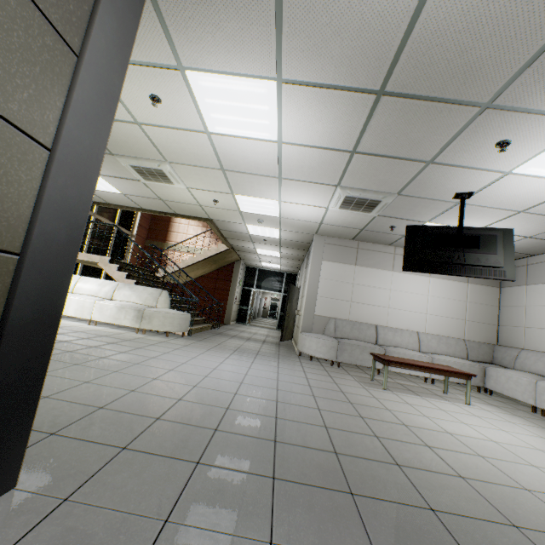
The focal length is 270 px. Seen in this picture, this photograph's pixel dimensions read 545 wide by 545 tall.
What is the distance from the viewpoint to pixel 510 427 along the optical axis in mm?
3746

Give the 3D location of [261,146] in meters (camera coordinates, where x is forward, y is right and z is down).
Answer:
(3.85, -0.15, -1.79)

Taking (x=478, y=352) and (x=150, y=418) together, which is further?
(x=478, y=352)

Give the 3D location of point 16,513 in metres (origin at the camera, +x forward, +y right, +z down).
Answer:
(1.20, -1.12, 1.06)

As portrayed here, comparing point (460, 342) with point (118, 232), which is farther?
point (118, 232)

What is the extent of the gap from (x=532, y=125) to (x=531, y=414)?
4.88 m

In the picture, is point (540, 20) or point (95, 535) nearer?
point (95, 535)

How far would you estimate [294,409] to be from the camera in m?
3.07

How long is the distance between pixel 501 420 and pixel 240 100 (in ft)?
18.6

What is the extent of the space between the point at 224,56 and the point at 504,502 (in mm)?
4224

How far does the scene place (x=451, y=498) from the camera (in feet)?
6.07

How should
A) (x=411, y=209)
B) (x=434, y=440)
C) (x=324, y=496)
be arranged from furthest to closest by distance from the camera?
1. (x=411, y=209)
2. (x=434, y=440)
3. (x=324, y=496)

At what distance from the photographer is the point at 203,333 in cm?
837

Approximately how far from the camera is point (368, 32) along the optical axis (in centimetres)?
213

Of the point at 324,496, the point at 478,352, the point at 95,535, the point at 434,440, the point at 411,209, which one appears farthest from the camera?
the point at 478,352

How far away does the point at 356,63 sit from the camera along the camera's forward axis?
2.39 m

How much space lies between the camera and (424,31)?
206 centimetres

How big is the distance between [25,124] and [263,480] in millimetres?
2229

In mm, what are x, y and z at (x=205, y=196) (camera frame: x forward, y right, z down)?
(6098, -1496, -1705)

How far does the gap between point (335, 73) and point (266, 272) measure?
43.3ft

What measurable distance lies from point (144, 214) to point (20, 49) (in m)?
13.6

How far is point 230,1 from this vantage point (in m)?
2.07

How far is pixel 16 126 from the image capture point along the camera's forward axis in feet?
3.63
